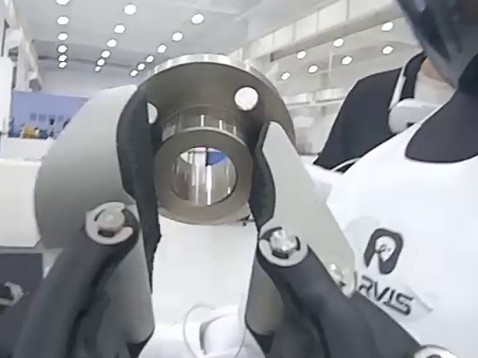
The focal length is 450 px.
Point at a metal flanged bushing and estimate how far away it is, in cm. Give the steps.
Pixel: (214, 104)
Endpoints: (208, 54), (233, 220)
Size in pixels = sqrt((233 - 208)^2 + (220 - 54)^2) = 168 px
True size: about 5.3 cm
Depth = focal length * true size / size in pixels = 450 * 5.3 / 168 = 14.2 cm
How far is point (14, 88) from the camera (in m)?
7.62
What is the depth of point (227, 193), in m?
0.14
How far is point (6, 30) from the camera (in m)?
7.56
